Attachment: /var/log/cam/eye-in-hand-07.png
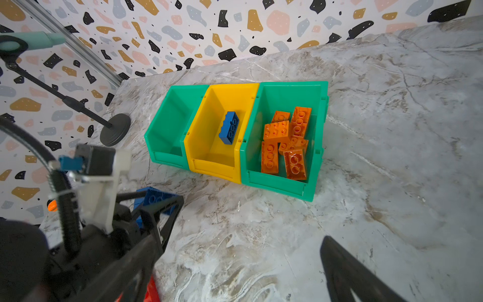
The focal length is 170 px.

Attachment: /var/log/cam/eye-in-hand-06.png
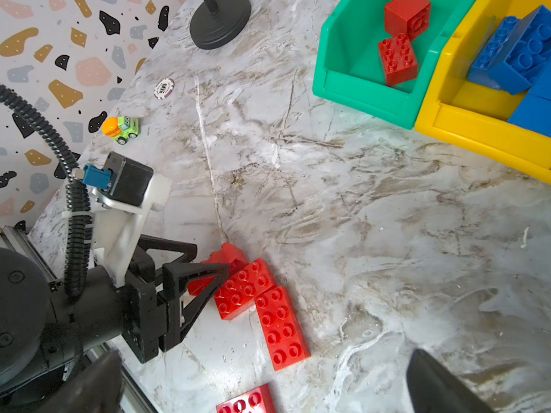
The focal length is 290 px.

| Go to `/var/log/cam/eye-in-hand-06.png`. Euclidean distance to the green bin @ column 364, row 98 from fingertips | 27.5 centimetres |
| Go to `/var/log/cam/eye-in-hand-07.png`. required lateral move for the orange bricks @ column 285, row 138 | right |
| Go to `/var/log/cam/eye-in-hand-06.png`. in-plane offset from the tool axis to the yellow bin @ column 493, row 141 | 18.6 centimetres right and 2.3 centimetres up |
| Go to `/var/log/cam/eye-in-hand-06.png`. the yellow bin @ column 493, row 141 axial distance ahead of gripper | 17.2 centimetres |
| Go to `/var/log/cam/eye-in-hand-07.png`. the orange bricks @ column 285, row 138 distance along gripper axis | 22.1 centimetres |
